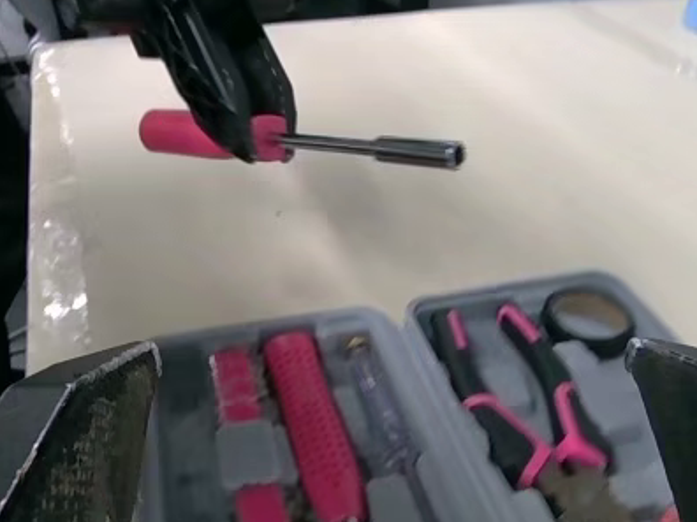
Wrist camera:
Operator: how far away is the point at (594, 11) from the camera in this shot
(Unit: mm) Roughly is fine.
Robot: About 808 mm.
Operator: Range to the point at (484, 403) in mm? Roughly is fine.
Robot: Roughly 281 mm.
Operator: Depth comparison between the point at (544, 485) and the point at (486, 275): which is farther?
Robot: It's the point at (486, 275).
